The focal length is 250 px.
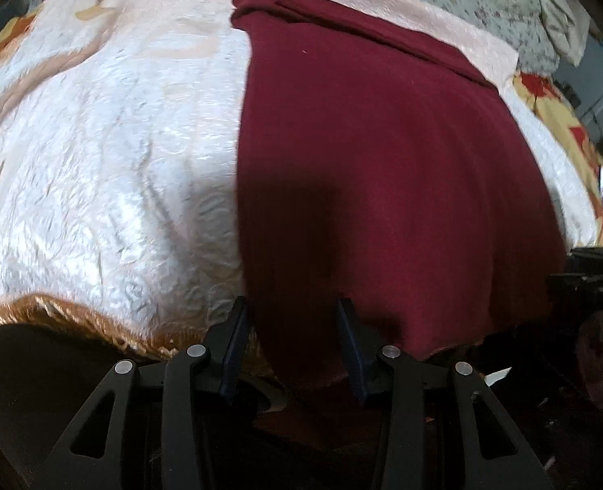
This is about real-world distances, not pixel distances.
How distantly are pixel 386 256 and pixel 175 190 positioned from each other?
113 mm

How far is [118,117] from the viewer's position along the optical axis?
11.8 centimetres

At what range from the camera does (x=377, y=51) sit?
0.656ft

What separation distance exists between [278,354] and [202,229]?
7.0 cm

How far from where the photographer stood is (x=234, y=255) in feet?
0.365

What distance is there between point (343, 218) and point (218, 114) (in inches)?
3.80

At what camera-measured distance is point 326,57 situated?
0.539 ft

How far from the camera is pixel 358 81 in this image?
157 millimetres

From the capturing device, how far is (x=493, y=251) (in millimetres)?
150

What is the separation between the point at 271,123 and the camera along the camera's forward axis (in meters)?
0.128

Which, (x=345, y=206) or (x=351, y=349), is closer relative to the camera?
(x=351, y=349)

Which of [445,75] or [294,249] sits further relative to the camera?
[445,75]

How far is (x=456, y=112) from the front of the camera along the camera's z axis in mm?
181

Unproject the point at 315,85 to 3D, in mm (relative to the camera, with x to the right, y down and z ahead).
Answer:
(10, -108, 145)

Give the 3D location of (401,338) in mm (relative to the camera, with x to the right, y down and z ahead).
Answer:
(55, 51, 122)

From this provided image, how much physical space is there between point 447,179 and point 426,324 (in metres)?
0.096

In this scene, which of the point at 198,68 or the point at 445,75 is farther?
the point at 445,75

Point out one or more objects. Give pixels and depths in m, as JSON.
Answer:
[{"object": "dark red garment", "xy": [378, 175], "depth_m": 0.132}, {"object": "pale quilted bedspread", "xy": [105, 175], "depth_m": 0.104}]
